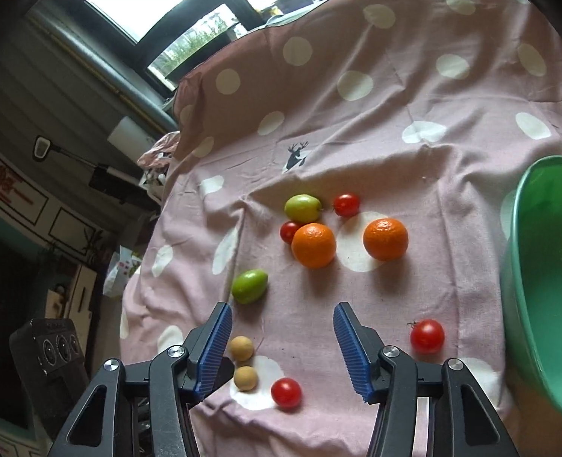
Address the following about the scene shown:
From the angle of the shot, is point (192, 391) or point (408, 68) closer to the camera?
point (192, 391)

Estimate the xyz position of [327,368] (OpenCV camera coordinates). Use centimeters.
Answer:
(4.3, 12.7, 18.0)

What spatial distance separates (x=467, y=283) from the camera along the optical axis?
135 mm

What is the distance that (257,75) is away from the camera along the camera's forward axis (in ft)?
1.47

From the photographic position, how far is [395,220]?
18.4cm

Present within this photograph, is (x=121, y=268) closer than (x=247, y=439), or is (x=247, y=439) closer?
(x=247, y=439)

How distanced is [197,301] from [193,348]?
0.23m

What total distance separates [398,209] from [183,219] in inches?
15.34

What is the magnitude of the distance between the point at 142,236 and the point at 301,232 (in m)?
1.66

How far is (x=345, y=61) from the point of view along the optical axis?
0.35 m

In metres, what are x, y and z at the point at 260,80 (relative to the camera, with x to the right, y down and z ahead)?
(-0.047, -0.338, 0.451)

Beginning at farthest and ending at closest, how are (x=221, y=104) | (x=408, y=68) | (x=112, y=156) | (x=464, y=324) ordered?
(x=112, y=156) → (x=221, y=104) → (x=408, y=68) → (x=464, y=324)

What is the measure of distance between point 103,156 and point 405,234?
5.225ft

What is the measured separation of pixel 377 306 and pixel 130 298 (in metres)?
0.49

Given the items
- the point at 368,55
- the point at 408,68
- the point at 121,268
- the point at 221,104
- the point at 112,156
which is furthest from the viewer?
the point at 112,156

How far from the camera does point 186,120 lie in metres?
0.55

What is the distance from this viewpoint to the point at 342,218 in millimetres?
261

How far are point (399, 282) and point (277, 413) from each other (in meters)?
0.17

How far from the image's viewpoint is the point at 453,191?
0.557 ft

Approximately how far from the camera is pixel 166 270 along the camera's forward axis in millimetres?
380

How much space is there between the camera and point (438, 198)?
18.9cm

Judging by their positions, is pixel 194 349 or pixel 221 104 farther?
pixel 221 104

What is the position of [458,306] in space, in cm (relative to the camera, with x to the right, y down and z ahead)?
(14.0, 5.8, 13.4)
